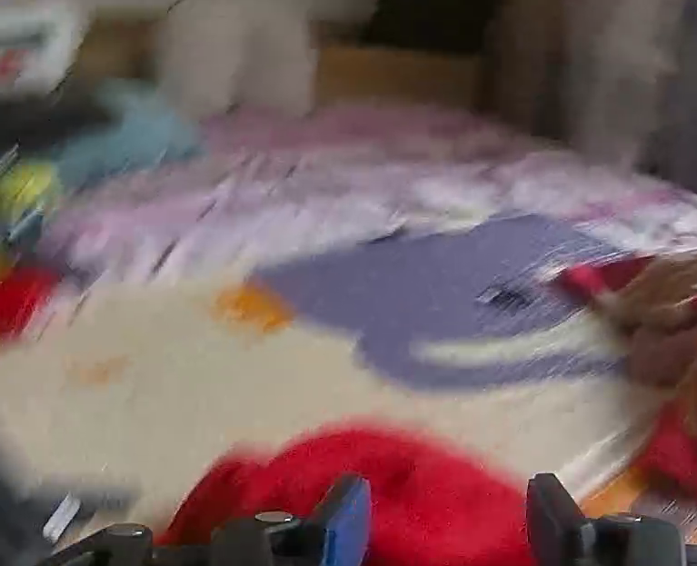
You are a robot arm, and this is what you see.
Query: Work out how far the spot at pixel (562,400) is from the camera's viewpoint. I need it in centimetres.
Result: about 48.3 centimetres
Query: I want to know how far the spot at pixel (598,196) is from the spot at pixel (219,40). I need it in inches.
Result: about 32.4 inches
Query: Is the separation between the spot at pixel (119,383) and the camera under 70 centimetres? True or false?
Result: true
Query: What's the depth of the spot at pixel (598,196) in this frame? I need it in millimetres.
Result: about 1141 millimetres
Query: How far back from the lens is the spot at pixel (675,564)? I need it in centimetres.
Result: about 7.2 centimetres
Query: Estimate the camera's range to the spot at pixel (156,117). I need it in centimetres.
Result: about 101.9 centimetres
